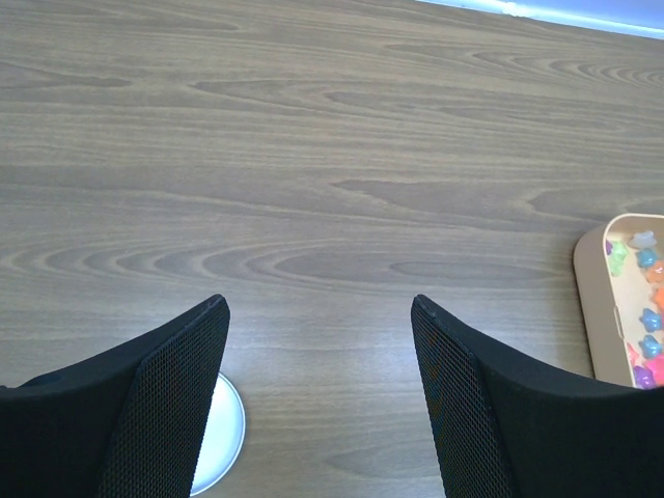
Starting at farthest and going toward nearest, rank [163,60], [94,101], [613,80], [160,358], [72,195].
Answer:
[613,80] → [163,60] → [94,101] → [72,195] → [160,358]

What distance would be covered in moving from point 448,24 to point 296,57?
7.04 inches

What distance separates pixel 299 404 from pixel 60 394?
25.1cm

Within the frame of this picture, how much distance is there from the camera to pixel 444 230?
1.183 ft

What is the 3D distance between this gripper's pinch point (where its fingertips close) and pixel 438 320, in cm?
4.9

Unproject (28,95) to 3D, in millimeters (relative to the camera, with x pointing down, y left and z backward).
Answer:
(-132, 256, -336)

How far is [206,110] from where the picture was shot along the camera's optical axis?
358 millimetres

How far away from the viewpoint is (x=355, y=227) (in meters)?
0.35

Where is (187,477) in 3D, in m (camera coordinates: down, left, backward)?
(0.062, 0.041, -0.111)

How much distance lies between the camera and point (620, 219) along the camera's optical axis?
0.35 metres

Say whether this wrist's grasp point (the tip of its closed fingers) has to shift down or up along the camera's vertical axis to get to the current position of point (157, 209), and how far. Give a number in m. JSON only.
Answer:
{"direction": "up", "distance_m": 0.055}

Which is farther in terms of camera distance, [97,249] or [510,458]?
[97,249]

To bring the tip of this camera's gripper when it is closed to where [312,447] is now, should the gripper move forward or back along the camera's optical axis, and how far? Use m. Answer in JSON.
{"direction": "forward", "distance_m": 0.141}

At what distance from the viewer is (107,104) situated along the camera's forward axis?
34.5cm

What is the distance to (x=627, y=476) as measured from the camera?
0.149 feet

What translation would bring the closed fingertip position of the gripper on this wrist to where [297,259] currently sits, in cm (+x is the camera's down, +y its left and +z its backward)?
(-1.4, 2.4, -18.2)

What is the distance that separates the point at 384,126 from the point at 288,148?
0.312ft

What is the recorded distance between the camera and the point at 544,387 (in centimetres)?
6.7

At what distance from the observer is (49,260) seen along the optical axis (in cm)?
29.9

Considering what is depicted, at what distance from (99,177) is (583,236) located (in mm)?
417

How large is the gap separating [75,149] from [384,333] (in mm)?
292

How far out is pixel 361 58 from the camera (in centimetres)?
40.5

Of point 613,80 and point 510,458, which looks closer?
point 510,458

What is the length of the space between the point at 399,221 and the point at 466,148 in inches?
4.24

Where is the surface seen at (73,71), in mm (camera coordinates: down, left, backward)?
(-159, 228, -349)

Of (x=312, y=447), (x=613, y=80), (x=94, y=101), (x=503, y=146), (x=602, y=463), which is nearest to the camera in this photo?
(x=602, y=463)

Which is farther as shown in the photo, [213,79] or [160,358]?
[213,79]
